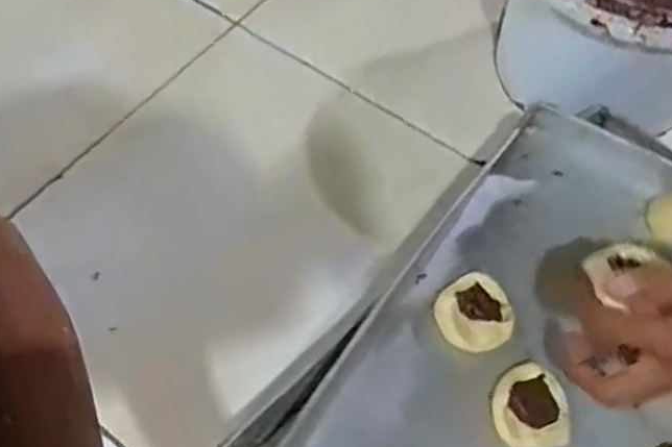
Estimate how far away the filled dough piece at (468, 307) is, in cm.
53.0
